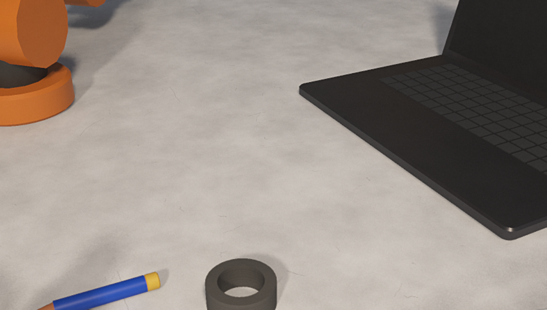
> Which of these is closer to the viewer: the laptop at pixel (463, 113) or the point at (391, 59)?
laptop at pixel (463, 113)
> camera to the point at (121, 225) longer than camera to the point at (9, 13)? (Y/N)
N
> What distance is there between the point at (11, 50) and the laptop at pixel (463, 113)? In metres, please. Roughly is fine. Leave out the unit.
0.47
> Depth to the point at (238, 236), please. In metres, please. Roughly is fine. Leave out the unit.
0.50
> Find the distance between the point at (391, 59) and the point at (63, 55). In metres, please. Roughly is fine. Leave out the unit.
0.44
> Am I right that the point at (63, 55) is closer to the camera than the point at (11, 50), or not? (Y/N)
N
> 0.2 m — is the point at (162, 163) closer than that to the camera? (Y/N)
N
